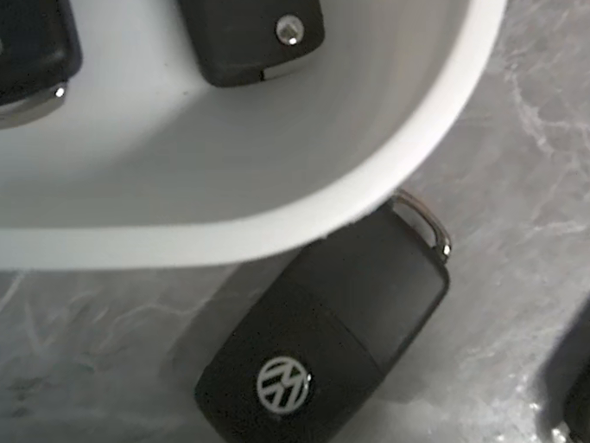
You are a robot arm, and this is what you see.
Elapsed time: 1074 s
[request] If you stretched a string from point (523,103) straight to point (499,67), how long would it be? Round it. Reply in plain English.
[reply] The distance of point (523,103) from point (499,67) is about 1 cm.
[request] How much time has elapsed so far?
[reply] 1074 seconds
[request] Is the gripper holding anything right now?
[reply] Nothing that can be seen.
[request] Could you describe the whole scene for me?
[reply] A white container with a rounded corner sits on a grey, marble-patterned surface, with two dark key fobs partly visible inside it. Another black fob with a Volkswagen logo and a metal loop lies just outside, partly hidden by the rim. A further dark object is cut off at the lower right edge.
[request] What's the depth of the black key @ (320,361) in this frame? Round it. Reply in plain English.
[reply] Measured from the camera, the black key @ (320,361) is 14 cm away.
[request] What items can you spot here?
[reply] Several black objects that look like car key fobs, a white tray or dish, and a grey marbled surface.
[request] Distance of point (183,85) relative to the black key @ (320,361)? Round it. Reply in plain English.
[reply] Measured point to point, the black key @ (320,361) and point (183,85) are 7 cm apart.
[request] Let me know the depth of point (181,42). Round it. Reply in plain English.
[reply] The range from the camera to point (181,42) is 15 cm.
